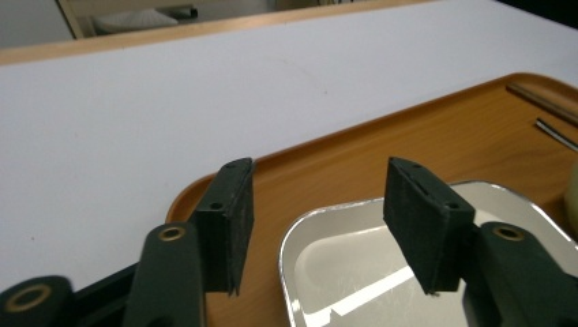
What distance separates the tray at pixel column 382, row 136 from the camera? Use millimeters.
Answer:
233 millimeters.
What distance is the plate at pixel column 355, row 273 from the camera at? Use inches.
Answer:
Maybe 6.1 inches.
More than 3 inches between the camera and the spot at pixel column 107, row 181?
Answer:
Yes
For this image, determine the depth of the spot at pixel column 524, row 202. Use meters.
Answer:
Its depth is about 0.174 meters.
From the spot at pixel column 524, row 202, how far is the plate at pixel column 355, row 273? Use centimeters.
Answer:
About 11.2 centimeters.
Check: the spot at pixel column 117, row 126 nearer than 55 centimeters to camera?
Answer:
Yes
